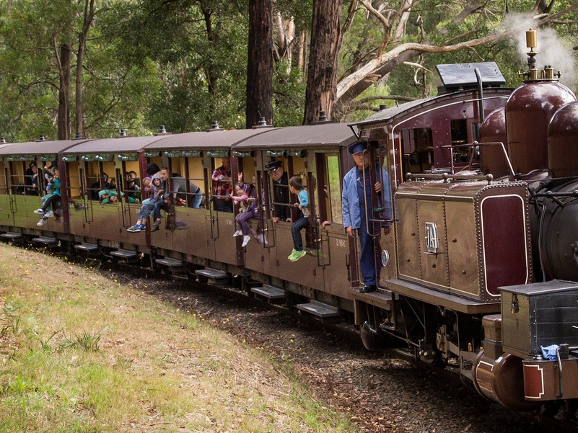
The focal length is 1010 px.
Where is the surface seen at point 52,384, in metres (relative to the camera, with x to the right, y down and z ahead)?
(-2.02, 1.43, 8.72)

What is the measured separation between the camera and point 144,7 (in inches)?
1109

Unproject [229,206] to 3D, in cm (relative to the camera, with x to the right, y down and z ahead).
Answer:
(-100, -18, 1697)

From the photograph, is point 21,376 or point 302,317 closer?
point 21,376

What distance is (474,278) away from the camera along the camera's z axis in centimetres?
881

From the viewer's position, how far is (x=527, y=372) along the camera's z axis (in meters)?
7.46

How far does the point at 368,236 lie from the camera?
1202cm

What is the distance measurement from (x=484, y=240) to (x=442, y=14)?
24.6 metres

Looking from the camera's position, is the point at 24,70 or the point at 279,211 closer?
the point at 279,211

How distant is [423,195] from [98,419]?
3.92 meters

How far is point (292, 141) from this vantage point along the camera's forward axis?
549 inches

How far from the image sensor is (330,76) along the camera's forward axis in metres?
18.9

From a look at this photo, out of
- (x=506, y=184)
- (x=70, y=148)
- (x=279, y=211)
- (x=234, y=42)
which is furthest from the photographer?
(x=234, y=42)

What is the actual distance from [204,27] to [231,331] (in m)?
16.3

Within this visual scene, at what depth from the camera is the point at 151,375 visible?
9.70m

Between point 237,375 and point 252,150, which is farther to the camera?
point 252,150

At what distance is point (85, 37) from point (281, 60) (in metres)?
11.4

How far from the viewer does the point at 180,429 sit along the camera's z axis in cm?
797

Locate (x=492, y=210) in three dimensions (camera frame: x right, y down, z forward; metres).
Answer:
(1.75, -0.06, 8.64)

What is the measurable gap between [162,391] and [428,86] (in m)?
24.2

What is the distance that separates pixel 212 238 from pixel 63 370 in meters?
8.54

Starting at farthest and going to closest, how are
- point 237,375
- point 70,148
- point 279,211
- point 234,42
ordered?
point 234,42 → point 70,148 → point 279,211 → point 237,375

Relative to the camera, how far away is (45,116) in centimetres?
4402
